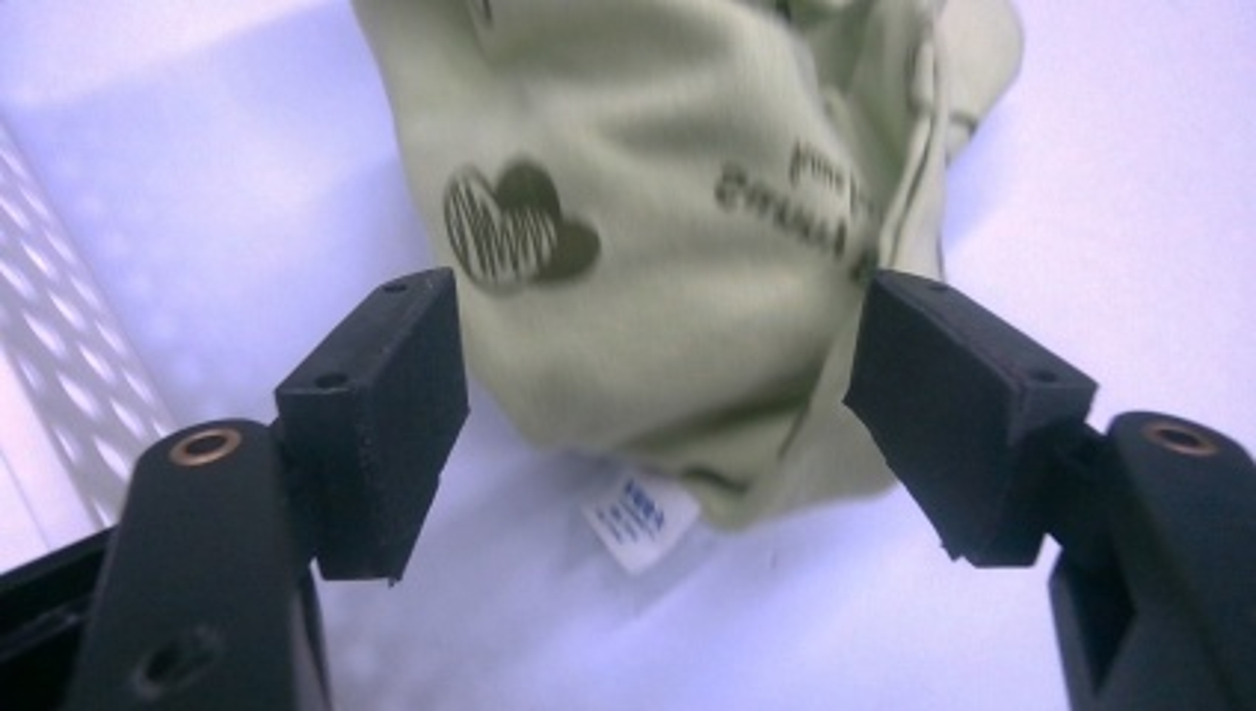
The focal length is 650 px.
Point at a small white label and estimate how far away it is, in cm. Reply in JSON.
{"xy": [641, 519], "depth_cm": 16.3}
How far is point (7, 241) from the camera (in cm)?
12.4
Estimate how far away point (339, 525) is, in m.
0.076
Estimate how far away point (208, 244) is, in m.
0.172
